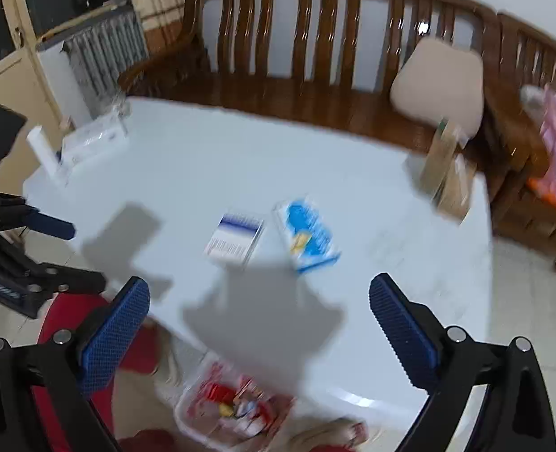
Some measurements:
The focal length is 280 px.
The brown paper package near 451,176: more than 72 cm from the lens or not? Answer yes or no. no
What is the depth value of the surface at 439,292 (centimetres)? approximately 32.7 cm
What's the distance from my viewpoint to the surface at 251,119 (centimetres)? approximately 61.1 cm
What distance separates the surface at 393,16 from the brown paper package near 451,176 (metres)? approximately 1.017 m
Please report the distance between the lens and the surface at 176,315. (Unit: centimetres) approximately 33.7 cm
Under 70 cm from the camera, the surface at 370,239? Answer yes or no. yes
